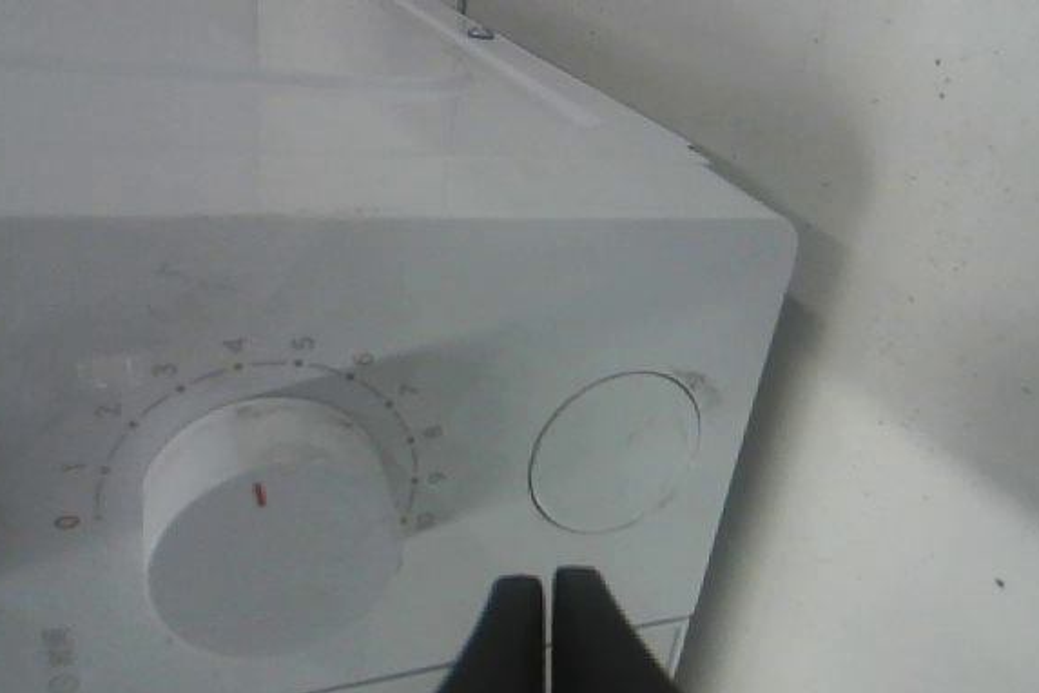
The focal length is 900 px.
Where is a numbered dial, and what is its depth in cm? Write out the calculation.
Location: (271, 516)
Endpoints: (144, 525), (399, 525)
Size in the image = 399 - 144 = 255 px
Actual size ≈ 3.5 cm
Distance from the camera = focal length × actual size / size in the image = 900 × 3.5 / 255 = 12.4 cm
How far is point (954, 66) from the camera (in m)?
0.151
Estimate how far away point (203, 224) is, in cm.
11.8
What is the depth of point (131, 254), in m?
0.116
